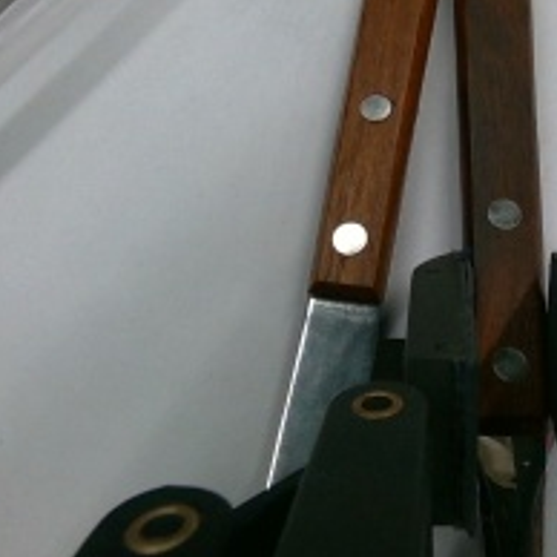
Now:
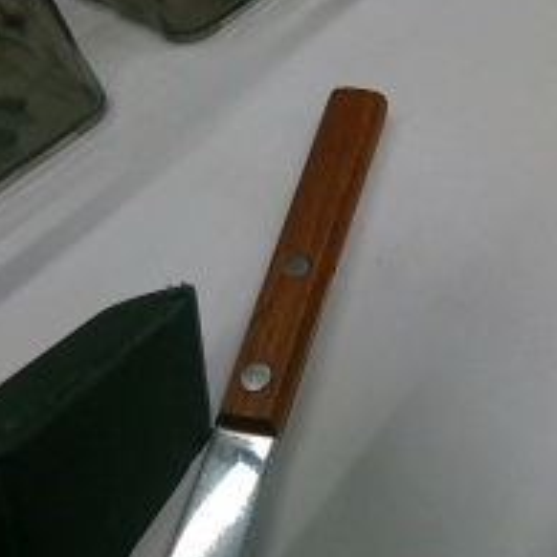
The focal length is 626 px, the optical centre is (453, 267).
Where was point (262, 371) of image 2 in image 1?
[356, 232]
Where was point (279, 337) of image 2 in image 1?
[370, 192]
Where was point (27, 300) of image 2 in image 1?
[54, 155]
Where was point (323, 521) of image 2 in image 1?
hidden
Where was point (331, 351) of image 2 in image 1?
[423, 207]
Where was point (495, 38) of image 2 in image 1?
out of view
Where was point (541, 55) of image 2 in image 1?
out of view
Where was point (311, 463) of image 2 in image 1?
hidden
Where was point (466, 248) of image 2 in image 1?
out of view
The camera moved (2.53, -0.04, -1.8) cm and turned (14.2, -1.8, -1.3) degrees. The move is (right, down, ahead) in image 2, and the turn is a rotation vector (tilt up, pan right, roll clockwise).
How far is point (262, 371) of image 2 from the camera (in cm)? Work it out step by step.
In image 1: (356, 232)
Lens distortion: small
Corrected for the turn = (356, 232) rotated by (-14.2, 1.8, 1.3) degrees = (374, 386)
Shift in x = 374 - 262 = 112 px
Pixels from centre = 374 - 453 = -79 px
Depth = (focal length × move right - pixels from centre × move ahead) / shift = (626 × 2.53 - (-79) × (-1.8)) / 112 = (1583.78 - 142.2) / 112 = 1441.58 / 112 = 12.9 cm
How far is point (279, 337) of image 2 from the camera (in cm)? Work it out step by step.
In image 1: (370, 192)
Lens distortion: small
Corrected for the turn = (370, 192) rotated by (-14.2, 1.8, 1.3) degrees = (390, 346)
Shift in x = 390 - 279 = 111 px
Pixels from centre = 390 - 453 = -63 px
Depth = (focal length × move right - pixels from centre × move ahead) / shift = (626 × 2.53 - (-63) × (-1.8)) / 111 = (1583.78 - 113.4) / 111 = 1470.38 / 111 = 13.2 cm
